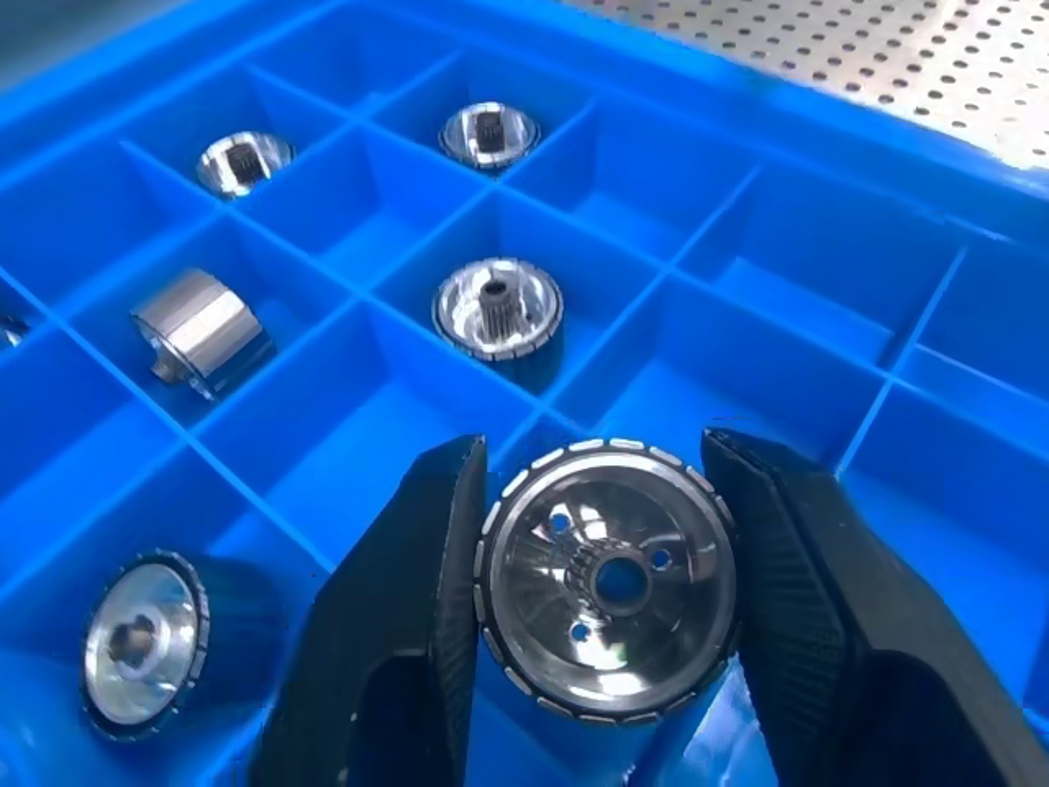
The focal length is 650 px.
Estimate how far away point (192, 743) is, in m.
0.13
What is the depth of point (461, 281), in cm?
17.5
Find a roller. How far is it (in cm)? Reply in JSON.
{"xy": [603, 574], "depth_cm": 8.2}
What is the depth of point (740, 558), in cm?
8.2
